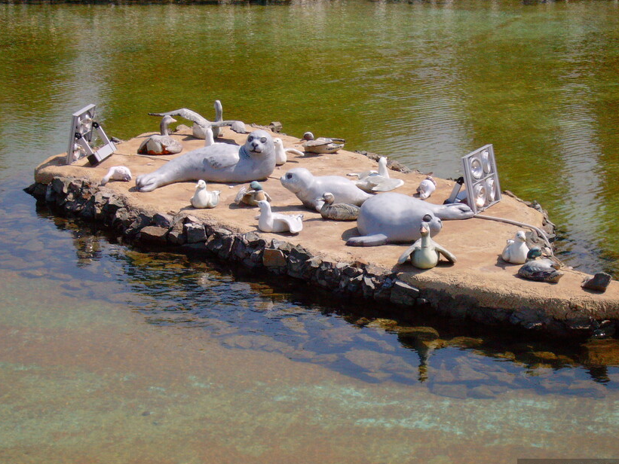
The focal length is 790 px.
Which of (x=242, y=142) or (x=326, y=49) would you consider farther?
(x=326, y=49)

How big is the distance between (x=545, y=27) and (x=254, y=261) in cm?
2083

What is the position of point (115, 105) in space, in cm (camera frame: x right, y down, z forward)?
(-434, -283, 1772)

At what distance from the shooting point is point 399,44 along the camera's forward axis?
2451cm

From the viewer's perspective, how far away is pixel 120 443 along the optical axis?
660cm

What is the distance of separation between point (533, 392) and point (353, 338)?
1.88 metres

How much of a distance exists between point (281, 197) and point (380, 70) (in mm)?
10789

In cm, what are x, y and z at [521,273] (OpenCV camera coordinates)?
(220, 43, 820)

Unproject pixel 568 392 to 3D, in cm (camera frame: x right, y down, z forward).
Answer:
(235, 145, 717)

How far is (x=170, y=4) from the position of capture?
112ft

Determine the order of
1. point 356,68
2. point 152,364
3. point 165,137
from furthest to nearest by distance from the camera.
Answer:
1. point 356,68
2. point 165,137
3. point 152,364

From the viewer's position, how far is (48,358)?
25.8 feet

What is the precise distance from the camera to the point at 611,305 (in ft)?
25.5

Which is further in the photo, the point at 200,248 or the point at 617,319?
the point at 200,248

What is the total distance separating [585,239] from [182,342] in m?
5.42

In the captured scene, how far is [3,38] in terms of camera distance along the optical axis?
26.0 metres

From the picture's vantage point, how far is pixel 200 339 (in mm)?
8125

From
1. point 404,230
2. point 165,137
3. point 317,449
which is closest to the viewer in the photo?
point 317,449

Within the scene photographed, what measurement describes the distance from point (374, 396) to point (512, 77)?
48.0ft

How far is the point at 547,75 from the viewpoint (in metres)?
20.0

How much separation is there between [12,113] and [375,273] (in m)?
11.6

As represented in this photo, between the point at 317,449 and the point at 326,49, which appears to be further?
the point at 326,49

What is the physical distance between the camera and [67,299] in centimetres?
901
